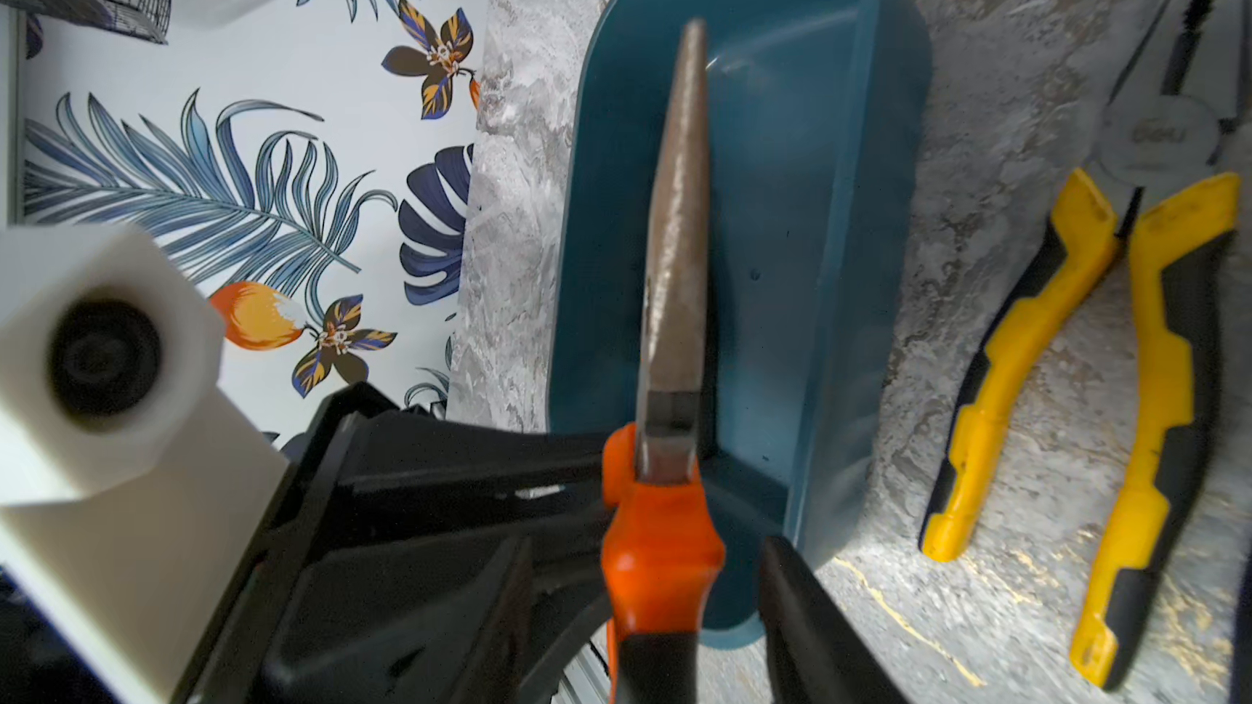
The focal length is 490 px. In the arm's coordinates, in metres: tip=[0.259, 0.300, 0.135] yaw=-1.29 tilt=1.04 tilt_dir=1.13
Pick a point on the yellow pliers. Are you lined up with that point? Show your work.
Yellow pliers: pixel (1147, 193)
Going straight down, the gripper lands at: (936, 478)
Offset right in the picture ≈ 0.063 m
Offset up in the picture ≈ 0.078 m
Picture right, in the arm's axes = (cos(yaw), sin(yaw)) = (cos(-1.29), sin(-1.29)) = (0.277, -0.961)
Picture up, in the arm's axes = (-sin(yaw), cos(yaw)) = (0.961, 0.277)
Move = offset right × picture right + offset up × picture up = 0.063 × (0.277, -0.961) + 0.078 × (0.961, 0.277) = (0.092, -0.039) m
Target = tip + move = (0.259, 0.300) + (0.092, -0.039) = (0.351, 0.261) m
Distance to move = √(0.092² + (-0.039)²) = 0.100 m
Lined up (within 0.02 m)? 0.100 ≥ 0.02, so no
